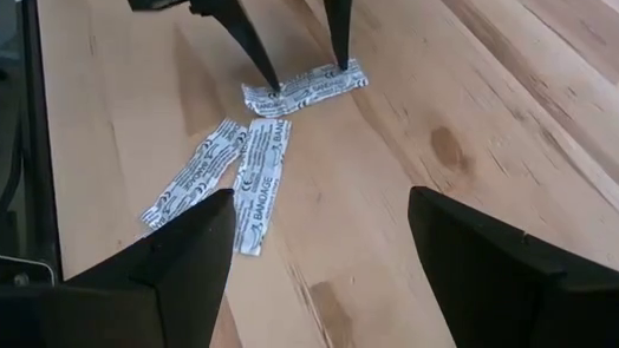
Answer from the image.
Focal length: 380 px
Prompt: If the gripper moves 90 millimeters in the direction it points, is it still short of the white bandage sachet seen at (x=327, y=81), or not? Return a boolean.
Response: true

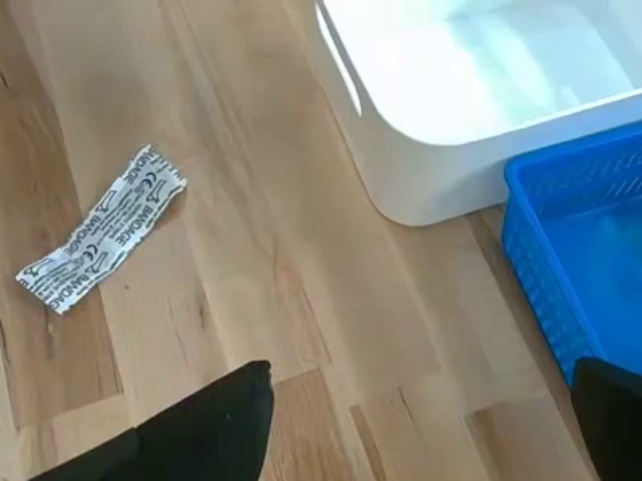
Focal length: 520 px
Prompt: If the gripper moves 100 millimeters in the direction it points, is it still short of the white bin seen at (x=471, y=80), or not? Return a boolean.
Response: true

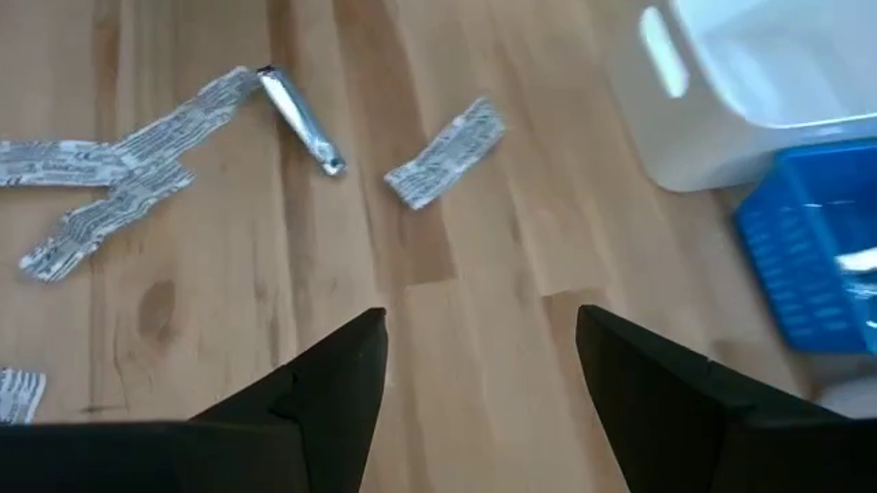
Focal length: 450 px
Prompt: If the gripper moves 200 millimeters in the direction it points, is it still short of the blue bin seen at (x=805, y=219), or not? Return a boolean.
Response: false

